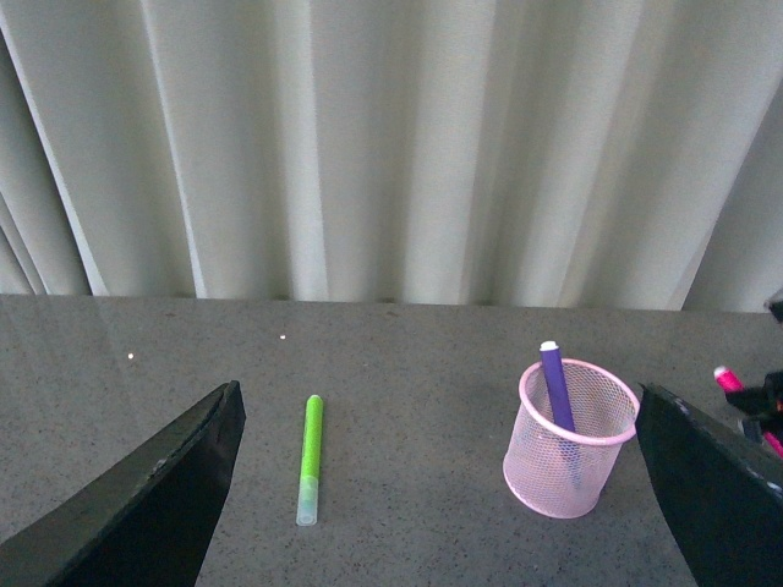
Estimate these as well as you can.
Vertical misalignment, gripper frame, to the green marker at (313, 415): how much and which way in inches? Return JSON. Use signs: + is down. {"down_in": 10.0}
how far do I still have to push forward to be even with the purple pen at (551, 351)
(Unit: inches) Return JSON. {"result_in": 9.3}
My fingers vs the purple pen at (551, 351): how far apart, left to right in inches? Return JSON. Count right as positive. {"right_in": 4.7}
Which way to the green marker at (313, 415) from the tool tip, left or right? Return JSON. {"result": "left"}
Determine the axial distance between the fingertips and the green marker at (313, 415). (Unit: inches) Return JSON. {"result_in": 10.5}
